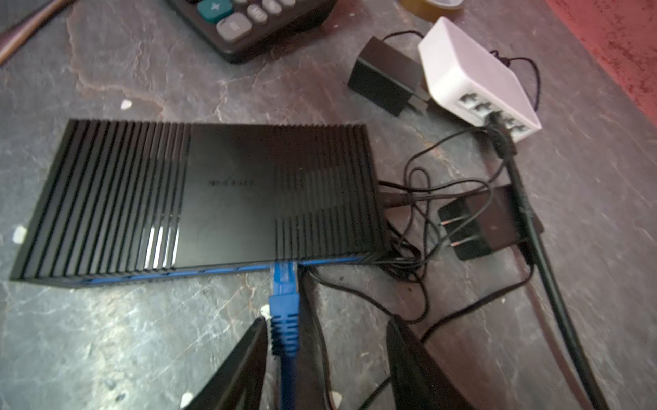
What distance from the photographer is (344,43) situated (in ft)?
0.693

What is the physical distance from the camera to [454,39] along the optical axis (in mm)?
168

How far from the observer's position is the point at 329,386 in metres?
0.110

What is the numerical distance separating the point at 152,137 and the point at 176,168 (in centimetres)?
2.1

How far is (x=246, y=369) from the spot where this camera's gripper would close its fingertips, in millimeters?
33

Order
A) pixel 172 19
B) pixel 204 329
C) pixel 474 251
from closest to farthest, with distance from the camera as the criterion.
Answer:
pixel 204 329 → pixel 474 251 → pixel 172 19

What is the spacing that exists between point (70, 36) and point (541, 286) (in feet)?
1.158

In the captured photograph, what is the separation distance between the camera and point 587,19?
353 millimetres

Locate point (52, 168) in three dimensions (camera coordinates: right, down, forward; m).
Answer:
(-0.114, -0.012, 0.096)

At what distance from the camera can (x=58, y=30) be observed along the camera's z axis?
0.491ft

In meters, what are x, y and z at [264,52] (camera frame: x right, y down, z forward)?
(-0.048, -0.109, 0.184)

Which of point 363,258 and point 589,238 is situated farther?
point 589,238

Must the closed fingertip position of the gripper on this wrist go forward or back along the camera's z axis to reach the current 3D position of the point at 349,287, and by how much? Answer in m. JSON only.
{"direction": "forward", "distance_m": 0.035}

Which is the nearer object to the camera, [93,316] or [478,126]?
[93,316]

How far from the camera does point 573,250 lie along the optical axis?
0.179 metres

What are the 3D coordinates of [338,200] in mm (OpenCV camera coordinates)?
(7, 1, 109)

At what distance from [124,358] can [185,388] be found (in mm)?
28

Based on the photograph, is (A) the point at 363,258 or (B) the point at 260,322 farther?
(A) the point at 363,258

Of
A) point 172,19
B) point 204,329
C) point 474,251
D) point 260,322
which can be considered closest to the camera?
point 260,322

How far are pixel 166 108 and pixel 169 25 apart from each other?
0.242 ft

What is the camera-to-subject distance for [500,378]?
130 millimetres

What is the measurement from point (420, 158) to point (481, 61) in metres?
0.087

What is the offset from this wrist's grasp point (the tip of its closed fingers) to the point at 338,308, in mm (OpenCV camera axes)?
(8, 5, 30)

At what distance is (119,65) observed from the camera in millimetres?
150

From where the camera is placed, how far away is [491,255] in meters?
0.160

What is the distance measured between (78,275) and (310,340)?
0.097 meters

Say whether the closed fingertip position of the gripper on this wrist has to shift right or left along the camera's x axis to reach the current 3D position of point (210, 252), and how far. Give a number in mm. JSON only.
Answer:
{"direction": "left", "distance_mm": 45}
